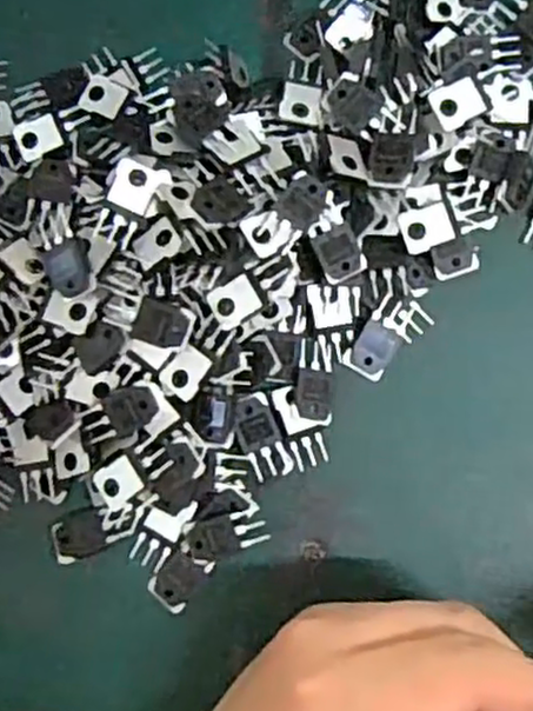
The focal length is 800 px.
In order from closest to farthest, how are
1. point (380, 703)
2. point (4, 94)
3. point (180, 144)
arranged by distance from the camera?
point (380, 703), point (180, 144), point (4, 94)

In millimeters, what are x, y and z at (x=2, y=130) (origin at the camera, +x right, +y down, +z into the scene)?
(-106, -91, 309)

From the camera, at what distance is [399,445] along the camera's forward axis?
30.5 cm

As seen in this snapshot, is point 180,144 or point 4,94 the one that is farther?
point 4,94

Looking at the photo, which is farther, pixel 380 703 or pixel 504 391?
pixel 504 391

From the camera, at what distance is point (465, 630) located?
239 mm

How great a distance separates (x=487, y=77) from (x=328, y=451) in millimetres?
150

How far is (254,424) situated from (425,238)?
92 mm

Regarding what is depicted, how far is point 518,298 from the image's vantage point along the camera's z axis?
0.30 m

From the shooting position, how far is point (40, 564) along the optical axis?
0.30 meters

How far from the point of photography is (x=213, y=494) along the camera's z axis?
0.30m

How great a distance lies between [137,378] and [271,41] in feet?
0.49

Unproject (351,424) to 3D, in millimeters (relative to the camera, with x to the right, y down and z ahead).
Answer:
(31, 25, 304)

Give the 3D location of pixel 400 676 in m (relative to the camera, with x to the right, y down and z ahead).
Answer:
(0.036, 0.086, 0.225)

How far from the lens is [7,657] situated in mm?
306

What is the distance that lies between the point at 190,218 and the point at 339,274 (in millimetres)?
60

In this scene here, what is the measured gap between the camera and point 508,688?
0.23 metres

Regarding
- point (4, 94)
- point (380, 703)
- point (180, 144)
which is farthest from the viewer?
point (4, 94)

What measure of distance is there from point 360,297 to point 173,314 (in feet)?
0.24

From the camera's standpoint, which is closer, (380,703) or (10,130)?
(380,703)

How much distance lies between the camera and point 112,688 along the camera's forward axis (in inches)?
11.91

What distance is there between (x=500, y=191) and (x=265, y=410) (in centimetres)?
12.0

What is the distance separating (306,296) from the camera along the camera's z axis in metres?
0.30
